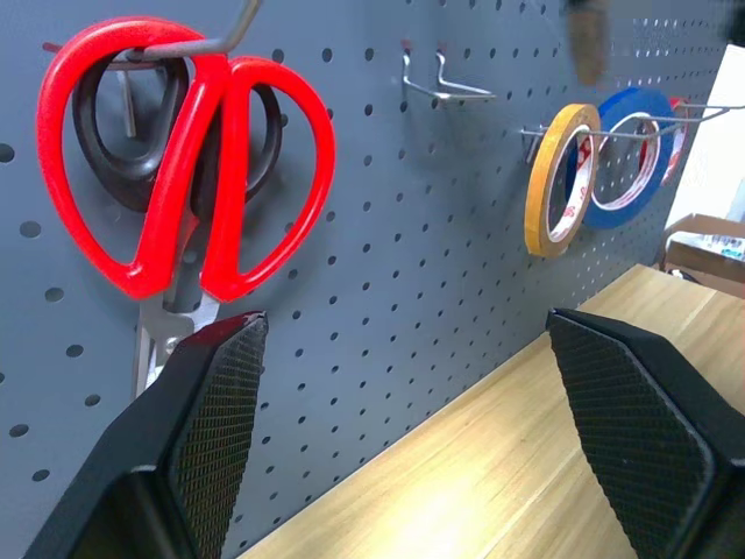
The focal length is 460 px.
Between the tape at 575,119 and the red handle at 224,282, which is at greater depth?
The tape

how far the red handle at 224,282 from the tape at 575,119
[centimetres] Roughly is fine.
26 cm

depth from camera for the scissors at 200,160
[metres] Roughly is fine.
0.14 m

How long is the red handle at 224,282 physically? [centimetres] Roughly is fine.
8 cm

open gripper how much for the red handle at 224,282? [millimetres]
37 mm

